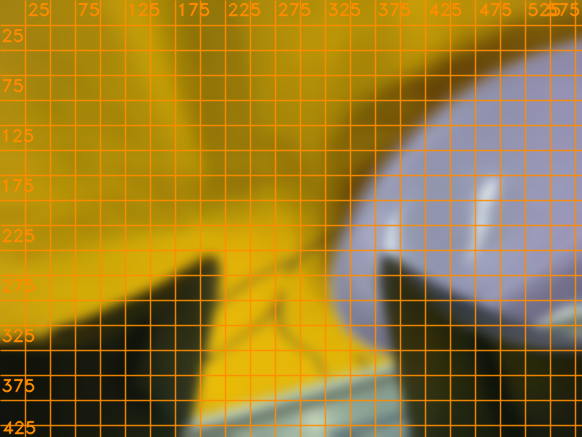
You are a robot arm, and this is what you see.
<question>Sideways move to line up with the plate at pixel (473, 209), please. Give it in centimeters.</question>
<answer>9.7 centimetres right</answer>
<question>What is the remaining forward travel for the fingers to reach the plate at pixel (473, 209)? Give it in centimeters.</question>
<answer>approximately 4.9 centimetres</answer>
